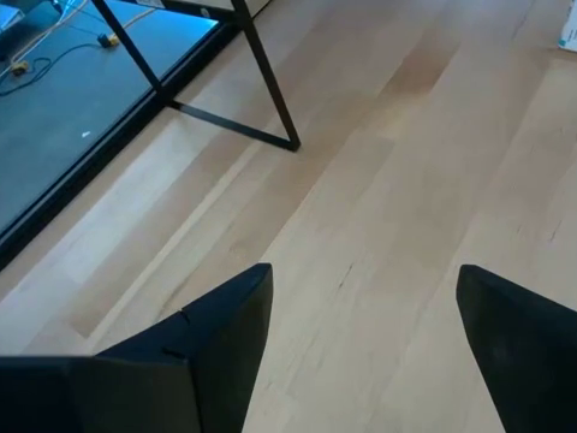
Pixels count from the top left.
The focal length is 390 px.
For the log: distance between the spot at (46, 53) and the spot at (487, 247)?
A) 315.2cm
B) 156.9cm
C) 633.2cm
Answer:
A
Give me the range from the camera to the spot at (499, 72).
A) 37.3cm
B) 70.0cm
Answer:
A
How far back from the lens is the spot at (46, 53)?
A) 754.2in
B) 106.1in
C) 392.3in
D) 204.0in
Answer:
B
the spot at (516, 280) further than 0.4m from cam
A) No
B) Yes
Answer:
A
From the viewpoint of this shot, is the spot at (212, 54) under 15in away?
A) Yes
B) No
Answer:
B
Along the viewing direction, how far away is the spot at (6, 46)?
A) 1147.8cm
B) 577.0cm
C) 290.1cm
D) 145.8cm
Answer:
C
